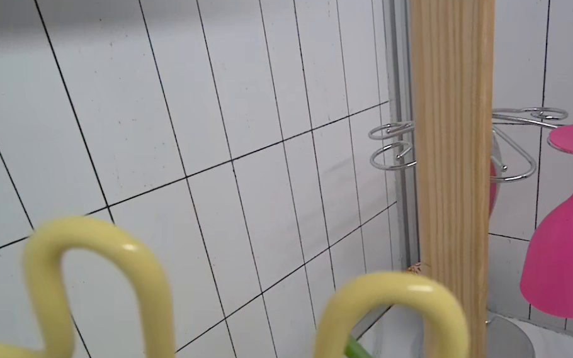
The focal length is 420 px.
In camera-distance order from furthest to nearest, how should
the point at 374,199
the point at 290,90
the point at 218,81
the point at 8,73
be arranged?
the point at 374,199 → the point at 290,90 → the point at 218,81 → the point at 8,73

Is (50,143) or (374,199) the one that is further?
(374,199)

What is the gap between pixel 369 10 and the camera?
60.0 centimetres

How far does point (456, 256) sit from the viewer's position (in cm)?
28.0

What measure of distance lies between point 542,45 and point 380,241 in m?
0.34

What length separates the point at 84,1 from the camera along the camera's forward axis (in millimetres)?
364

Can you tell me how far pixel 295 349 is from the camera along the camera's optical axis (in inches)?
21.82

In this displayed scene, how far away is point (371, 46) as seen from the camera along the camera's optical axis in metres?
0.61

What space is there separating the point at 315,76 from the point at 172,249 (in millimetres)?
262

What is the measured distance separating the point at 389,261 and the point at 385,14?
0.36 m

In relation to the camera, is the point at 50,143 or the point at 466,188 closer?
the point at 466,188

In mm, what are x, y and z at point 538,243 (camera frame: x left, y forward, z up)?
(-262, 408, -63)

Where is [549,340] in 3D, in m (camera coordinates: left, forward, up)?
(-0.355, 0.514, -0.203)

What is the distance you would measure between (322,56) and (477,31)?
32.5 cm

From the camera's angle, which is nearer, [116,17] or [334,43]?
[116,17]

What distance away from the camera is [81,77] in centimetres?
36.5

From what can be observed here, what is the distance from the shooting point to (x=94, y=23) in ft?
1.21

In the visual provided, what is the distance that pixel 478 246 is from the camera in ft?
0.89

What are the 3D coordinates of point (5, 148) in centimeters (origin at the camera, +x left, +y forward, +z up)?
(19.8, 33.4, 1.7)

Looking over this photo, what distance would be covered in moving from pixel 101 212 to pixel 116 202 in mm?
15

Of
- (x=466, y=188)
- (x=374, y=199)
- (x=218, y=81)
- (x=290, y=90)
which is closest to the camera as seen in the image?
(x=466, y=188)

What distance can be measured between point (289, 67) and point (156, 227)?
229 millimetres

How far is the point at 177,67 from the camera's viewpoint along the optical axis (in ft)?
1.38
